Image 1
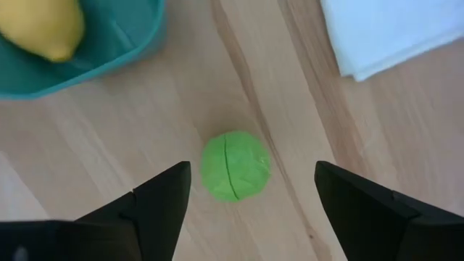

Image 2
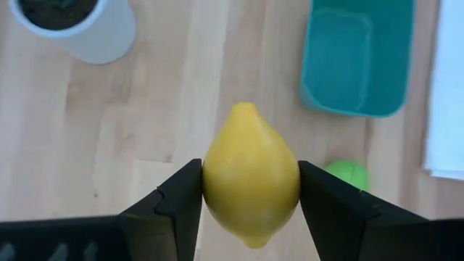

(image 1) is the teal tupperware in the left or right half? Left
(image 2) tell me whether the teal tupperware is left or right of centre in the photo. Right
